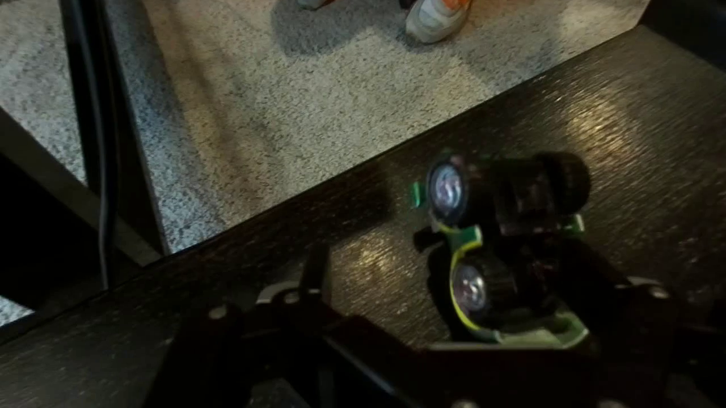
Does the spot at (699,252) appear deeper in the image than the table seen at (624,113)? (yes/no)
No
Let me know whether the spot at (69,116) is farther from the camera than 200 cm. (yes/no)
No
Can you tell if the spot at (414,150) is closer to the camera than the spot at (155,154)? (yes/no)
Yes
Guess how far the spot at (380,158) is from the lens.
Roughly 23.2 cm
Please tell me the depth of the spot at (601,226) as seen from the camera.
Roughly 20.3 cm
